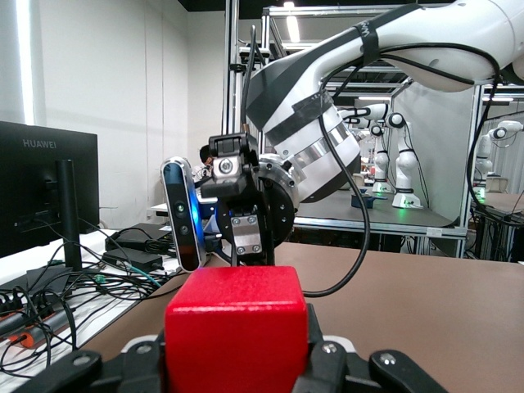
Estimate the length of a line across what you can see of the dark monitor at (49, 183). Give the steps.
Actual size: about 31.8 cm
Edges: (49, 128), (49, 241)
Size in the image = 241 - 128 = 113 px
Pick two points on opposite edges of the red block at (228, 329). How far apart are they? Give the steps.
Actual size: about 4.8 cm
Edges: (165, 329), (307, 329)
Size in the image = 307 - 165 = 142 px
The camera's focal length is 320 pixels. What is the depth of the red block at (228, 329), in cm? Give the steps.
Depth = focal length * actual size / size in the image = 320 * 4.8 / 142 = 10.8 cm
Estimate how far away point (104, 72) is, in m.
3.124
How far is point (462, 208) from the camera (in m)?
1.808
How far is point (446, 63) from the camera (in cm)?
38.4
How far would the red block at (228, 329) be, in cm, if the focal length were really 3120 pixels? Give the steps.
Depth = focal length * actual size / size in the image = 3120 * 4.8 / 142 = 105.5 cm
